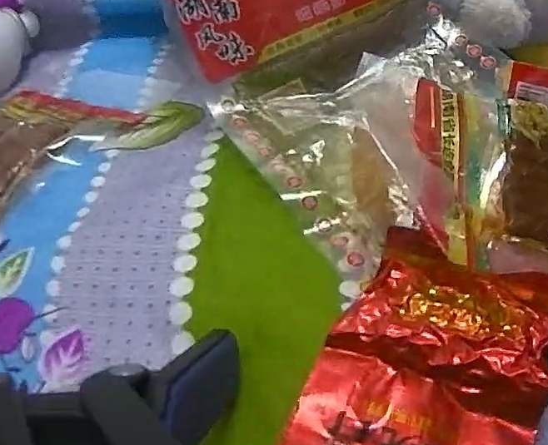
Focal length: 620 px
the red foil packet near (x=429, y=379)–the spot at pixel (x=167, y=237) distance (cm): 10
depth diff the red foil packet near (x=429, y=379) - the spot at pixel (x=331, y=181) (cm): -6
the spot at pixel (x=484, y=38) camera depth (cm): 23
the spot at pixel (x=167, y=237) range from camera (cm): 20
